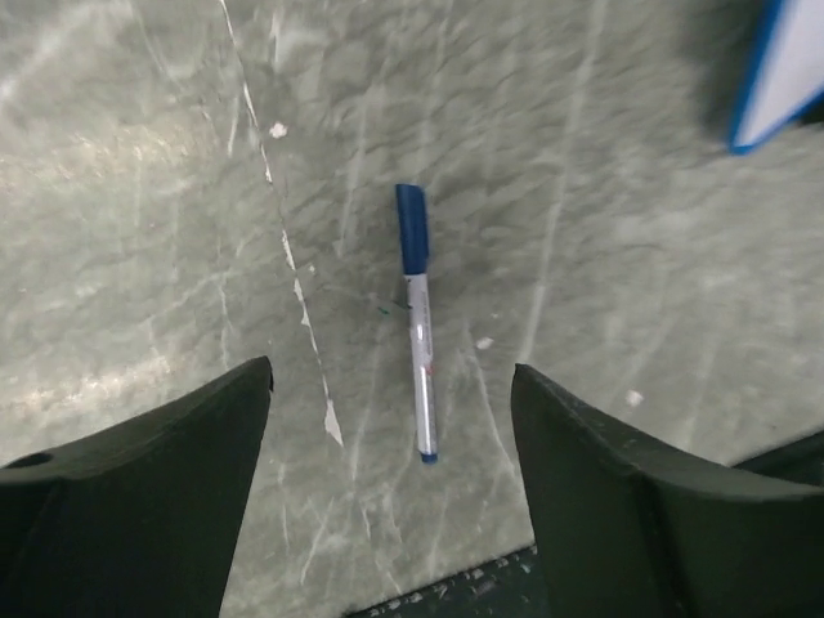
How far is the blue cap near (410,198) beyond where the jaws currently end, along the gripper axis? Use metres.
about 0.107 m
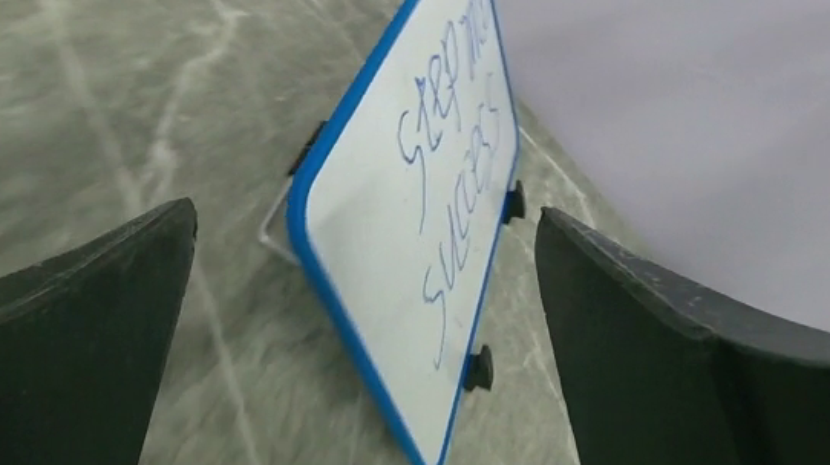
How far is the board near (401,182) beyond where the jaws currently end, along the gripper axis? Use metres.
about 0.087 m
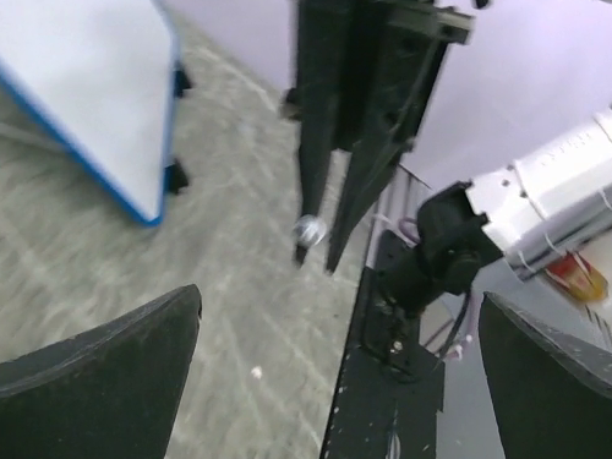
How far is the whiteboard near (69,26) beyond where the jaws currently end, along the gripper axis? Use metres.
about 0.249 m
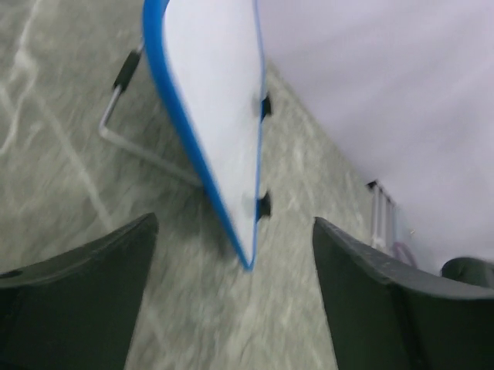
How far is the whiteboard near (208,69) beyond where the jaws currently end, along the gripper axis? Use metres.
about 0.058 m
